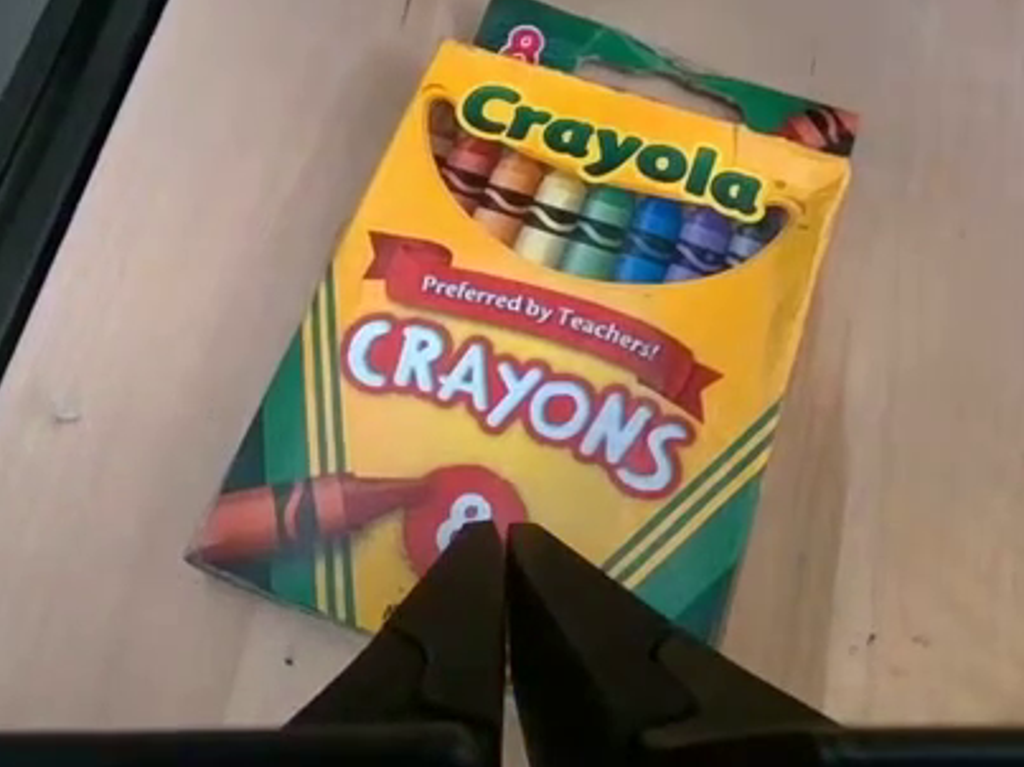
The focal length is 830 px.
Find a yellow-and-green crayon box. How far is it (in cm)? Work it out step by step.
Position in the image: (537, 361)
Edges: (329, 272), (772, 430)
Span in pixels = sqrt((772 - 329)^2 + (430 - 272)^2) = 470 px
Real span: about 6.5 cm
Depth = focal length * real span / span in pixels = 830 * 6.5 / 470 = 11.5 cm
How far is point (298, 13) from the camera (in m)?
0.147
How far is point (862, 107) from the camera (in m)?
0.142
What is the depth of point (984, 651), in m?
0.114
